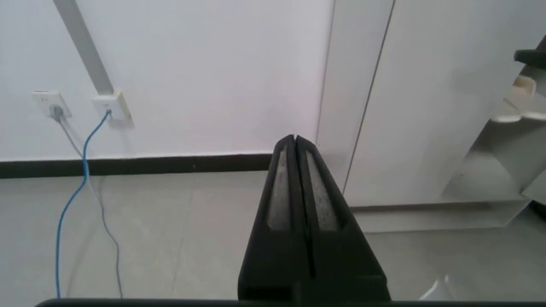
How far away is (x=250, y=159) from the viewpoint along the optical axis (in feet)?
2.425

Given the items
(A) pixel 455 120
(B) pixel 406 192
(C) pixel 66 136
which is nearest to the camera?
(A) pixel 455 120

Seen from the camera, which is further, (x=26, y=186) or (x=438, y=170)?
(x=26, y=186)

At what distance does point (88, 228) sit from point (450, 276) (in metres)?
0.826

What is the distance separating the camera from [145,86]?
0.596 m

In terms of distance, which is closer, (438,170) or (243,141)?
(438,170)

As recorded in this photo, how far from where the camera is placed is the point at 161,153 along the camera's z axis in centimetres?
71.5

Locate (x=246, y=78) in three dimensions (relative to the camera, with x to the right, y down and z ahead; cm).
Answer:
(-4.9, -17.0, 60.0)

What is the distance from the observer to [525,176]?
561 mm

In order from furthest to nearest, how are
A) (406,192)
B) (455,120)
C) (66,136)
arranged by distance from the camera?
(66,136) > (406,192) > (455,120)

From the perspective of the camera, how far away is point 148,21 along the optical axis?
51.5 cm

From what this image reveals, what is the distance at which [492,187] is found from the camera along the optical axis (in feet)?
1.923

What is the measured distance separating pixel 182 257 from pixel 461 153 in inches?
23.37

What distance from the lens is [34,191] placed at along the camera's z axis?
0.712m

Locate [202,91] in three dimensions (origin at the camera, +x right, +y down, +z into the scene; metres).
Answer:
(-0.148, -0.146, 0.612)

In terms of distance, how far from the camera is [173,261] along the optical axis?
60.6 centimetres

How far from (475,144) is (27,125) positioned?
3.487 ft

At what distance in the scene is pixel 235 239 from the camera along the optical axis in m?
0.642

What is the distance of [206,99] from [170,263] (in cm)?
36.8

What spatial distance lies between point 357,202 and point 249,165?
0.307 metres

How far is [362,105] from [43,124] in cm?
70.0

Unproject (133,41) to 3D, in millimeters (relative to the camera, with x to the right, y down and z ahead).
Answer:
(-263, -226, 535)

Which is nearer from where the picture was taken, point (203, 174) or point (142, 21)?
point (142, 21)
